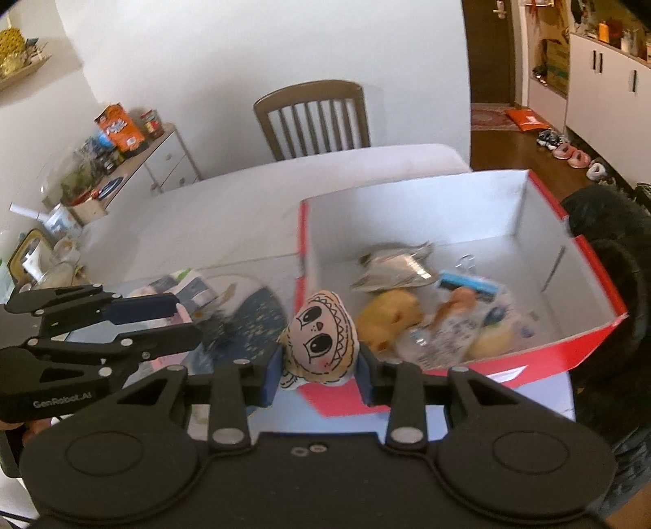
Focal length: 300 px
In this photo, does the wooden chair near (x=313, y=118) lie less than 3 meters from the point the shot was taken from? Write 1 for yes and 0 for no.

1

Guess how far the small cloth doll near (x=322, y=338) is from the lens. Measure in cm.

Roughly 13.5 centimeters.

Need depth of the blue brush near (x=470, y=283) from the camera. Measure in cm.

Estimated at 26.7 centimeters.

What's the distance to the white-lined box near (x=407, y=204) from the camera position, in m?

Roughly 0.332 meters.

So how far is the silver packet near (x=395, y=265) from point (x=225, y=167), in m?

Roughly 1.255 meters.

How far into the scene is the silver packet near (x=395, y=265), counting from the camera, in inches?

The silver packet near (x=395, y=265) sits about 12.3 inches away.

